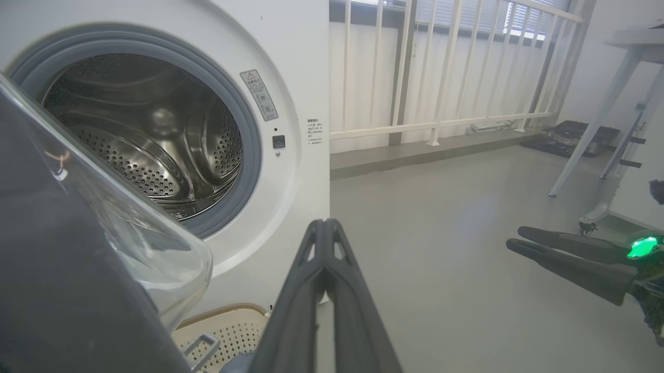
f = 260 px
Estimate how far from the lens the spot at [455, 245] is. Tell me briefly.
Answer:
Its depth is about 89.6cm.
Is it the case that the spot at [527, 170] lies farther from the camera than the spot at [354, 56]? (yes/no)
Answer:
yes
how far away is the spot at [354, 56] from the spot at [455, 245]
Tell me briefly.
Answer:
Roughly 102.5cm.
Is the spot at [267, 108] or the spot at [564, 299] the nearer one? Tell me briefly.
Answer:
Going with the spot at [267, 108].
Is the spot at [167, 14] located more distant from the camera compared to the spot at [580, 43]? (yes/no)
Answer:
no
